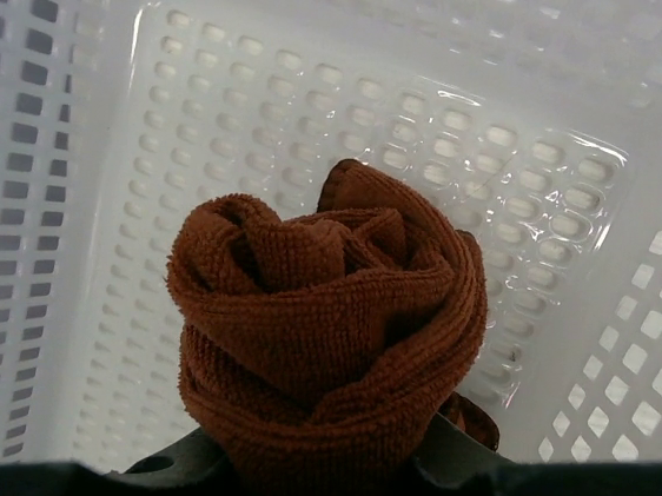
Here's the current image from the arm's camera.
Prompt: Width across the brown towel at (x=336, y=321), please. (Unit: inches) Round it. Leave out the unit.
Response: 2

